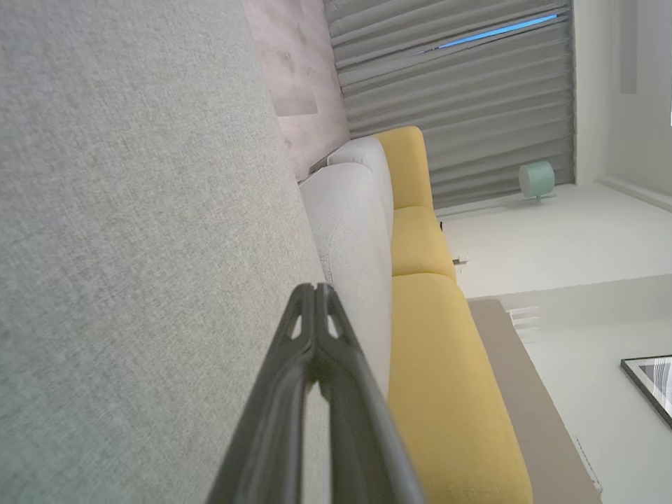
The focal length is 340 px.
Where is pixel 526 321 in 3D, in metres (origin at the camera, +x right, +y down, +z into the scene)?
(1.051, 0.388, 1.942)

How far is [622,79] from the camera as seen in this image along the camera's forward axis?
3.016m

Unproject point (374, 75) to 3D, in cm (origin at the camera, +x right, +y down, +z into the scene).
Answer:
(36.1, -170.2, 337.9)

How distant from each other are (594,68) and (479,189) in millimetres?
1361

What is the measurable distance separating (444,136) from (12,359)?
12.478ft

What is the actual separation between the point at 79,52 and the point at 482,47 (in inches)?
150.39

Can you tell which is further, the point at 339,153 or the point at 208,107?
the point at 339,153

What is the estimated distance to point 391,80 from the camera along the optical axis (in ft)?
11.090

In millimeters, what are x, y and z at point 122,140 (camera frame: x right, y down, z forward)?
(-92, -48, 142)

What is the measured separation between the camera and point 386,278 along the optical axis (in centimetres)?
120.7

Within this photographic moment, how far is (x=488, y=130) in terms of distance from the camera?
3449 mm

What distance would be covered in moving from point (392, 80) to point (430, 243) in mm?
2064

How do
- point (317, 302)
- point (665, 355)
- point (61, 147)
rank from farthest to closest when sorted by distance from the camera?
point (665, 355) → point (61, 147) → point (317, 302)

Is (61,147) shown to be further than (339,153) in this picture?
No

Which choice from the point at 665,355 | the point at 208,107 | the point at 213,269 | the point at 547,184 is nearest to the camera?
the point at 213,269

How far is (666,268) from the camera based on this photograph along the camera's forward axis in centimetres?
187.1

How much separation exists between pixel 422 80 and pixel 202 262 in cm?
368.2

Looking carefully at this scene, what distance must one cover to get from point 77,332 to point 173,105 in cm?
12.9

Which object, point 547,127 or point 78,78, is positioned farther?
point 547,127

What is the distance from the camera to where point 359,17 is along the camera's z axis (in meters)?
3.215

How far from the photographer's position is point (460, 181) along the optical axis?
3.660 meters

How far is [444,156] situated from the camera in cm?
358.5

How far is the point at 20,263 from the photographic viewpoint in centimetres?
9.5
